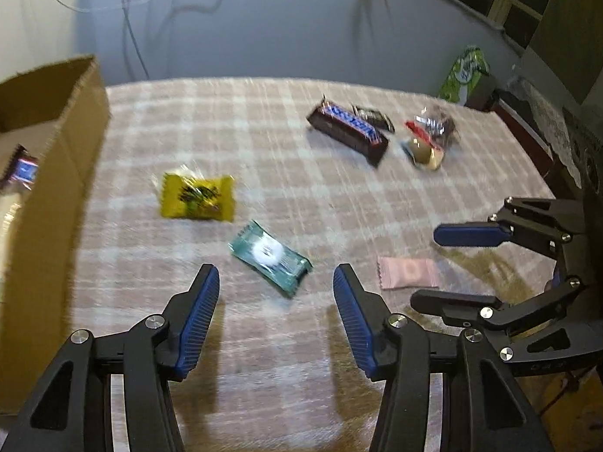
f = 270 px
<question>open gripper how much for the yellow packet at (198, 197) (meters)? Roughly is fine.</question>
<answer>0.03 m</answer>
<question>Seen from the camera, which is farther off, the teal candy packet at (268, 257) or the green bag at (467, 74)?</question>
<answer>the green bag</answer>
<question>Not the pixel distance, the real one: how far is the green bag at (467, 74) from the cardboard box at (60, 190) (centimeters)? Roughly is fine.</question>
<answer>105 cm</answer>
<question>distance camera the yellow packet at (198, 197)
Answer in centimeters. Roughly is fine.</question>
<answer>16 cm</answer>
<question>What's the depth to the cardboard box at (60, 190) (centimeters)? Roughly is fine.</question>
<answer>12 cm</answer>
